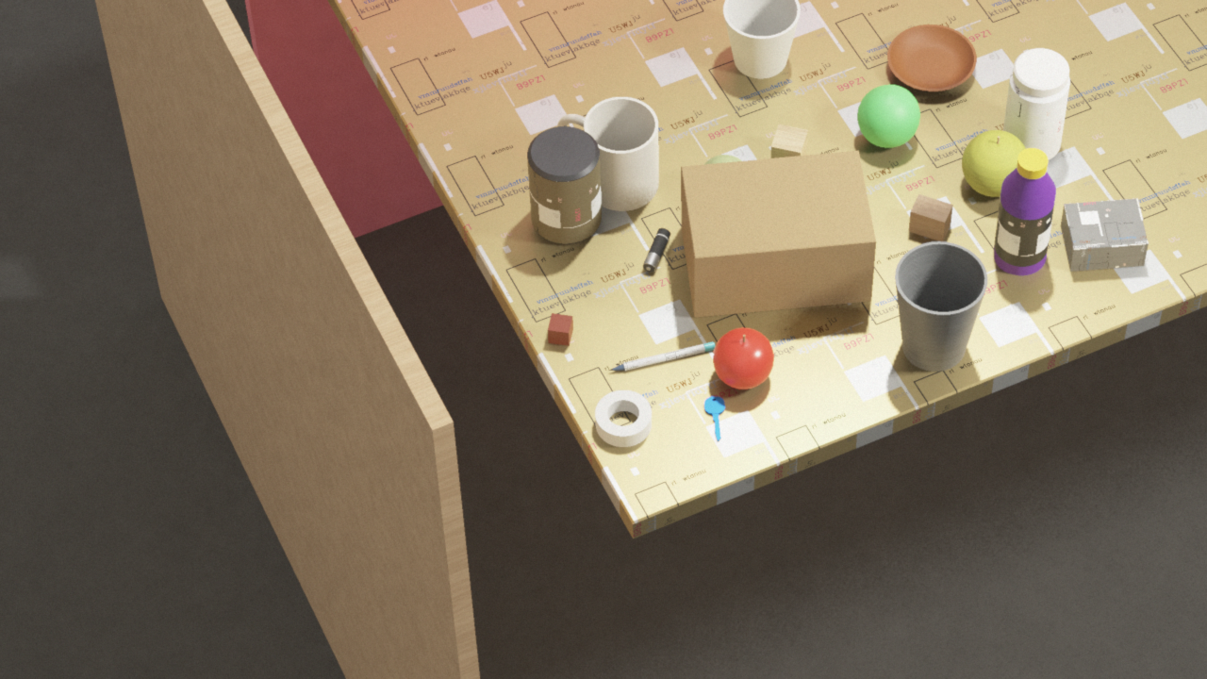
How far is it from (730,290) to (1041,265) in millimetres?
328

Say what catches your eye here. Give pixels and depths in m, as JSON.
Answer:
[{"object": "battery", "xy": [656, 250], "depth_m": 3.202}, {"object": "bottle", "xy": [1025, 215], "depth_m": 3.112}]

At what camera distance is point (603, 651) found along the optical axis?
392.0 cm

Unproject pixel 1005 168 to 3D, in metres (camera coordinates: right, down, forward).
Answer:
(0.416, -0.177, 3.205)

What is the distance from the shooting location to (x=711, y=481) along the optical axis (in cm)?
304.6

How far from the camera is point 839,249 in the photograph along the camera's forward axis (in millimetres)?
3099

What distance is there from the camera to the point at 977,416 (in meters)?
4.124

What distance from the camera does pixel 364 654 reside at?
3.664 metres

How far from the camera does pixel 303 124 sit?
410.2 cm

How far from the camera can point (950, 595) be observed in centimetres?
395.8

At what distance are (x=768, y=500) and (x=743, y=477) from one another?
100.8 cm

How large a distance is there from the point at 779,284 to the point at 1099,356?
1.155 m

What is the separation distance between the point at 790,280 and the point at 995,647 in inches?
37.35

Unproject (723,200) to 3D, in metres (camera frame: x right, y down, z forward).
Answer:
(0.121, -0.141, 3.131)

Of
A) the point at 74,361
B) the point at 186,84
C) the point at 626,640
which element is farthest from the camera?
the point at 74,361

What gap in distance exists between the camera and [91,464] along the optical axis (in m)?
4.108

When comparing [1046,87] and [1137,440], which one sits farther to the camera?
[1137,440]

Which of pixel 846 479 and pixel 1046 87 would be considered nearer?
pixel 1046 87
